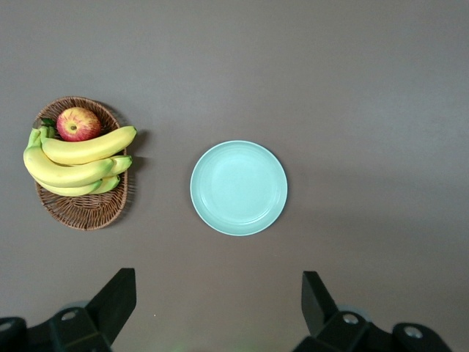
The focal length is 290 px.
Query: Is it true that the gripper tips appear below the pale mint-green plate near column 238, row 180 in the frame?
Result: yes
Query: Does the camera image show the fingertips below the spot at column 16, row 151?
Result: yes
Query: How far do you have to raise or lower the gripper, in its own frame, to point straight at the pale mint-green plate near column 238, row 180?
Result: 2.2 cm up
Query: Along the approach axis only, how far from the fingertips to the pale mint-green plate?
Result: 43.8 cm
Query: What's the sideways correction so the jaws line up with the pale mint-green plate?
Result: 1.3 cm right
